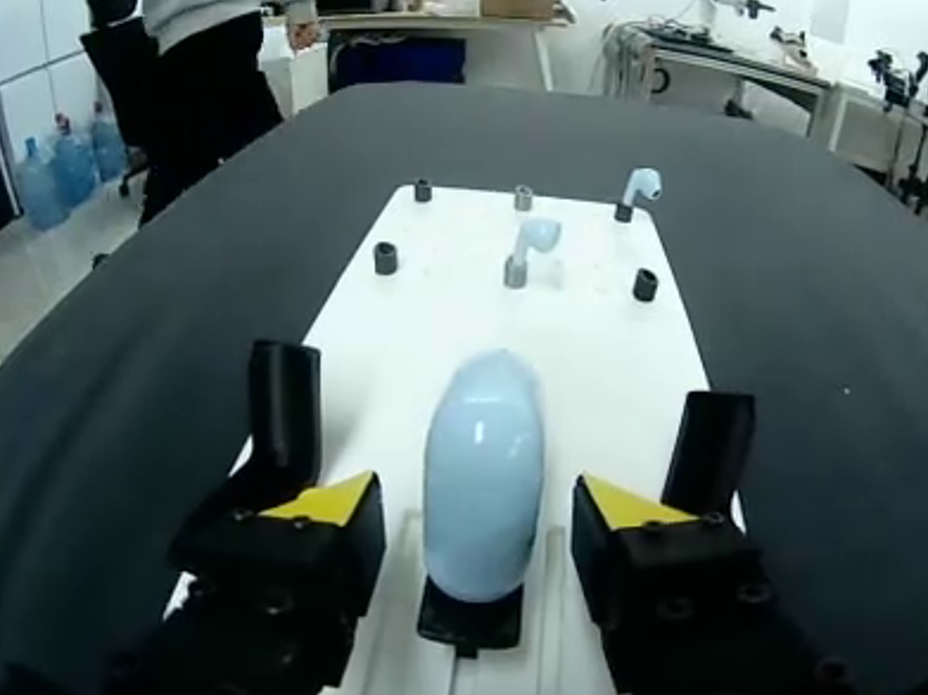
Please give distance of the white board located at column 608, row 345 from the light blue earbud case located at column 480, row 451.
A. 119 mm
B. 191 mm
A
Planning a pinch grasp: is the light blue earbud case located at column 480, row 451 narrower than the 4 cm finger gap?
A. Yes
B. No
A
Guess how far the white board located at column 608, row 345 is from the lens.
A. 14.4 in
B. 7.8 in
B
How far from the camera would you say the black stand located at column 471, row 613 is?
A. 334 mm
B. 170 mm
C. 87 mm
C
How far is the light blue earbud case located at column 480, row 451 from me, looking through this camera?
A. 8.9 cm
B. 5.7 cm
A
